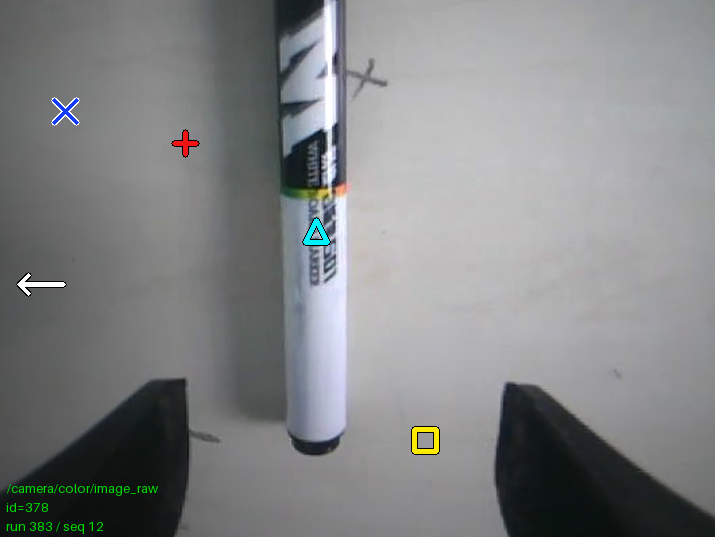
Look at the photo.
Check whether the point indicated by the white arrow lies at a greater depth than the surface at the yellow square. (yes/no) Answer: no
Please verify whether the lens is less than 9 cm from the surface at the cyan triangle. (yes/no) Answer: no
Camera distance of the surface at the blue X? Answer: 15 cm
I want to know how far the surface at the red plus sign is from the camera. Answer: 15 cm
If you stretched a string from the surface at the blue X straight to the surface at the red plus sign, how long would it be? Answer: 3 cm
